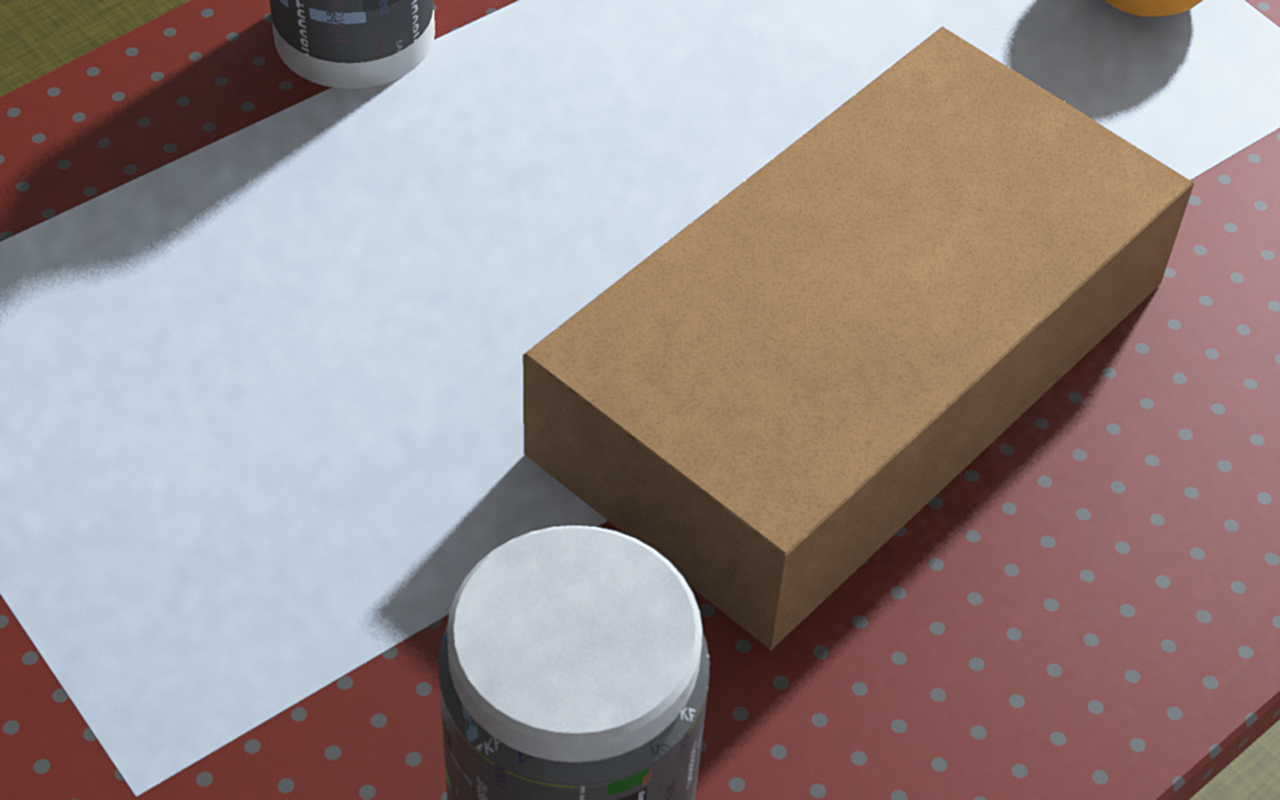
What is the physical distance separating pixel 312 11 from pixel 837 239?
250 mm

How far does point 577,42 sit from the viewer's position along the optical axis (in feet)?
3.235

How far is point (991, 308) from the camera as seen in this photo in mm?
820

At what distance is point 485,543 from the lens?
32.37 inches

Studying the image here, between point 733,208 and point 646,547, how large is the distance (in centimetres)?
21.2

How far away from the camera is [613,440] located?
789mm

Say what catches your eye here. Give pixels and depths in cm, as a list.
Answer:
- jar (573,673): 64.3 cm

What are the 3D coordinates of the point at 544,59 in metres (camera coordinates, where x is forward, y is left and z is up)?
(0.979, 0.041, 0.148)

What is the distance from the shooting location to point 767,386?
31.26 inches

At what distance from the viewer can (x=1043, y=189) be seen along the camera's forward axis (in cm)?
85.8

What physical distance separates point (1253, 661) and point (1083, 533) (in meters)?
0.077

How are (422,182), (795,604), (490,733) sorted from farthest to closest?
(422,182)
(795,604)
(490,733)

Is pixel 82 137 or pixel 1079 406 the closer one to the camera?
pixel 1079 406

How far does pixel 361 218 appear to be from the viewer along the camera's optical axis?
3.011ft

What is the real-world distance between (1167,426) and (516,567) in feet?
1.036

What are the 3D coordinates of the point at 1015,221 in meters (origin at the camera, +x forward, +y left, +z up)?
(0.847, -0.141, 0.067)

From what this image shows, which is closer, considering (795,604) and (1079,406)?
(795,604)

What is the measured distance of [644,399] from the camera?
2.587ft
